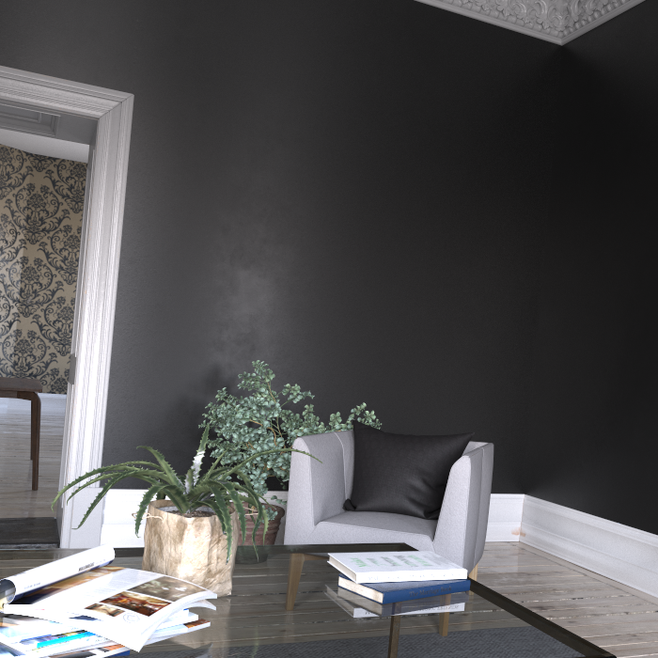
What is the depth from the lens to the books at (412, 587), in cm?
213.6
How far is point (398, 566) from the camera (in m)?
2.185
